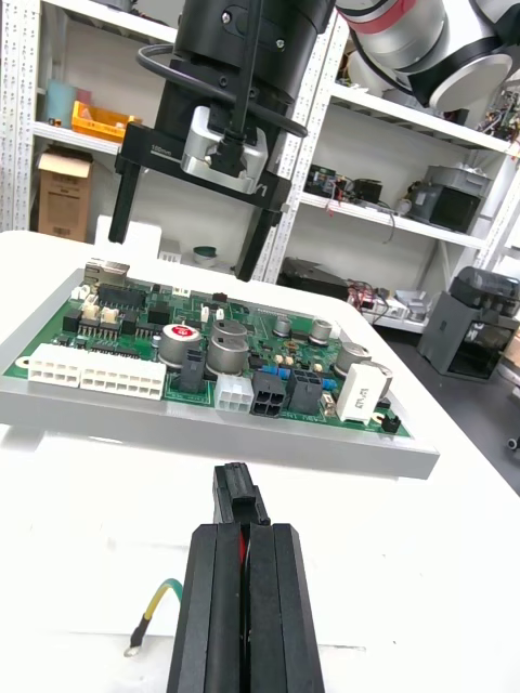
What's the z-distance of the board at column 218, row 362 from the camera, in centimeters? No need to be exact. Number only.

21

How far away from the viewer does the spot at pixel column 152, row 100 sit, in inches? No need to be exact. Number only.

96

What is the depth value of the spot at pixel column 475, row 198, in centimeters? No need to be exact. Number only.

267

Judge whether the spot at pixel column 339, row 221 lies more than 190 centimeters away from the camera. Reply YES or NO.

YES

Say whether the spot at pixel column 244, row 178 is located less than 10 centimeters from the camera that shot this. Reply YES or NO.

NO

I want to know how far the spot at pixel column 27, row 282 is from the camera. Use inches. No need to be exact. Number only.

25

